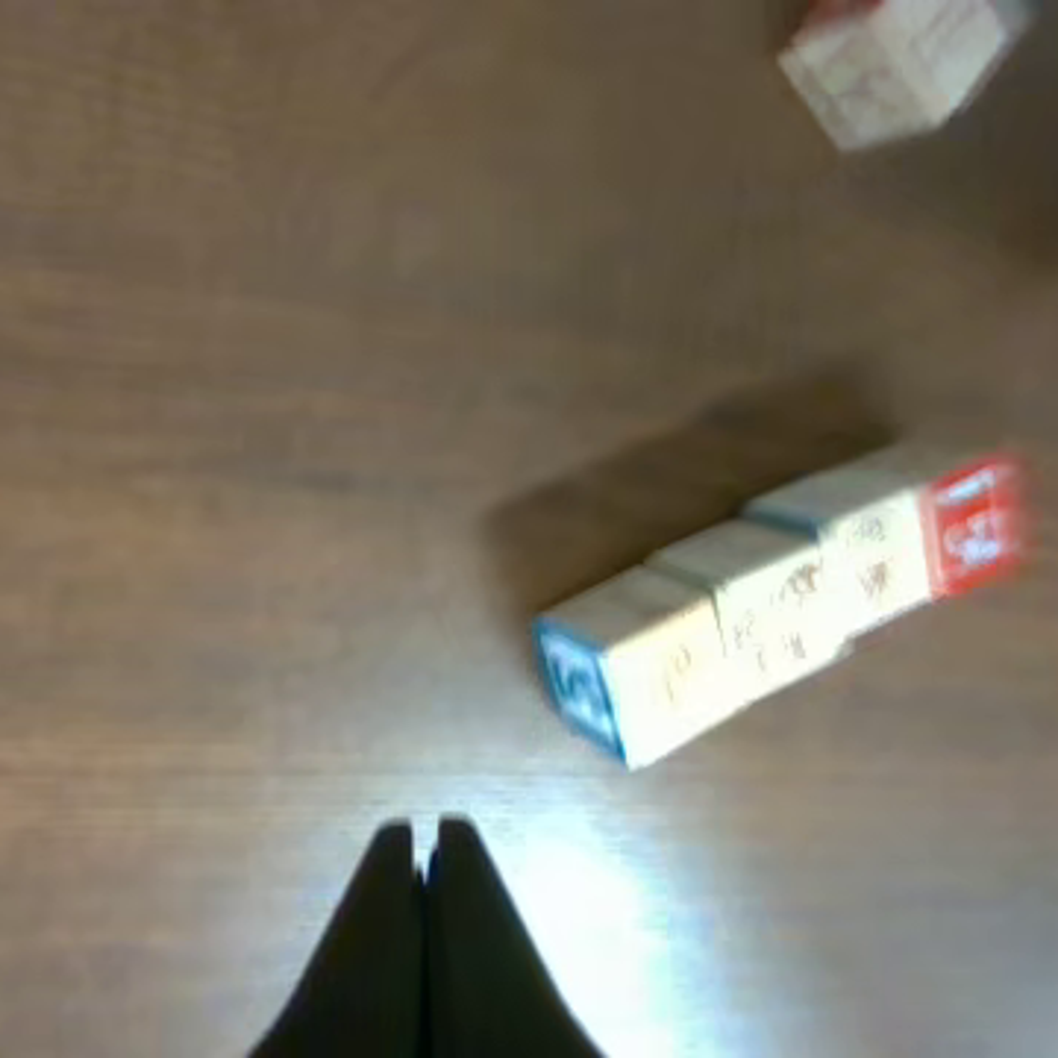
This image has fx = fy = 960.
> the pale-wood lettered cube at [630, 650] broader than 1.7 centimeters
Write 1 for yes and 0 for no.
1
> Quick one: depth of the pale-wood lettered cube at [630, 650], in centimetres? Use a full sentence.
The estimated depth of the pale-wood lettered cube at [630, 650] from the camera is 19.7 centimeters.
